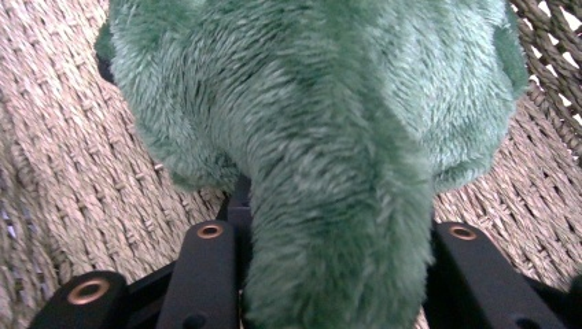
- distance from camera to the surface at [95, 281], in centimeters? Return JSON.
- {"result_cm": 6.0}
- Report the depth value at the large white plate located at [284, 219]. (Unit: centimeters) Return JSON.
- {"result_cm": null}
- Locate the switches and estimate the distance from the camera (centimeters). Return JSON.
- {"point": null, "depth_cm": null}
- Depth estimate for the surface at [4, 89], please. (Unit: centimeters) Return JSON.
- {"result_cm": 16.3}
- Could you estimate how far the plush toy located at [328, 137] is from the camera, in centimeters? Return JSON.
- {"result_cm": 6.1}
